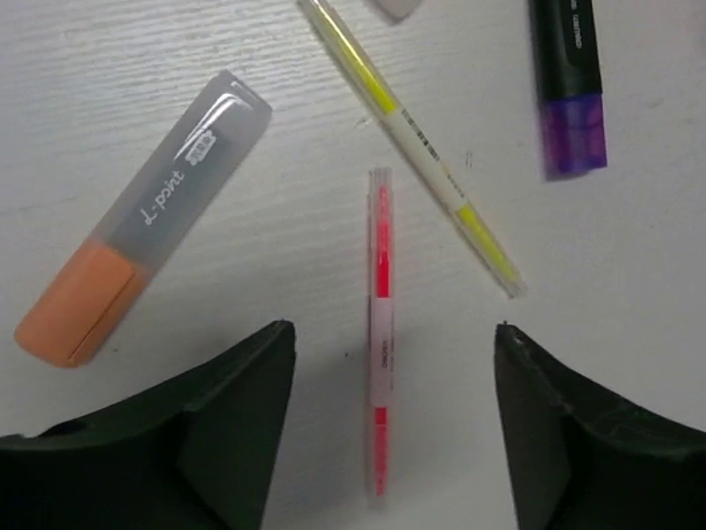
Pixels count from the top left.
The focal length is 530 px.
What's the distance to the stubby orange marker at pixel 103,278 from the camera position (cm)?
17.5 cm
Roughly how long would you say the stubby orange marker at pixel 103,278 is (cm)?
11.6 cm
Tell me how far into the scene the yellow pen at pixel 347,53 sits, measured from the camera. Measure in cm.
19.8 cm
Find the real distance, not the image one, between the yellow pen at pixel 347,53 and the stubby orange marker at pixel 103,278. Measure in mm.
118 mm
